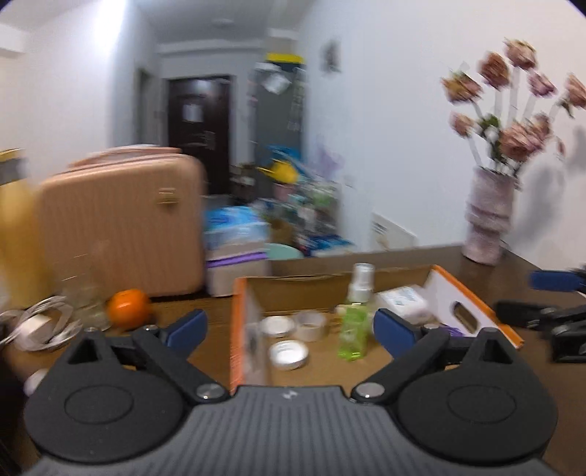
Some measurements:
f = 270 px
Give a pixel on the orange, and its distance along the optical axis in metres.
(129, 308), 0.340 metres
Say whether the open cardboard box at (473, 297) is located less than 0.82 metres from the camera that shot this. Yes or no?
Yes
